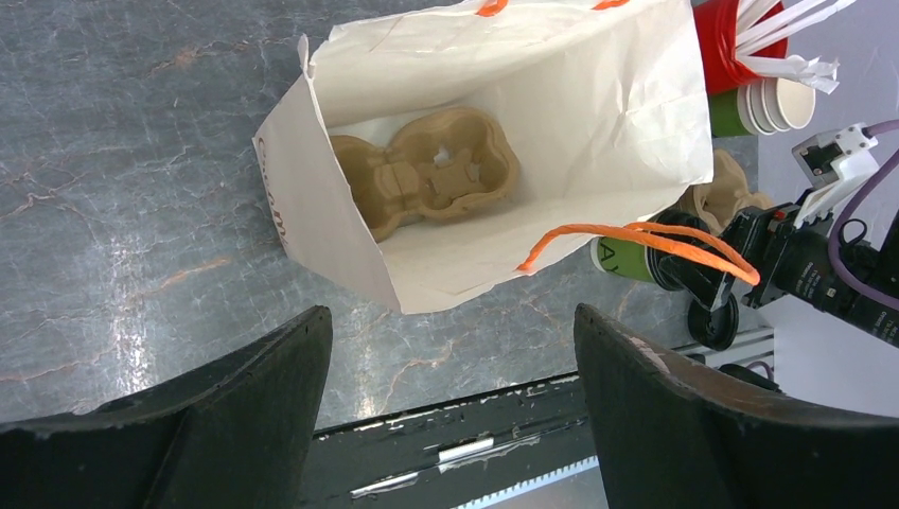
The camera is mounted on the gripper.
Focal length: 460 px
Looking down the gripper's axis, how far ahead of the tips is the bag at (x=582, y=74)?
Around 9.0 in.
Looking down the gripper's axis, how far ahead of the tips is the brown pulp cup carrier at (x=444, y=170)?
Around 10.9 in.
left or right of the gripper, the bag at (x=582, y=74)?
Right.
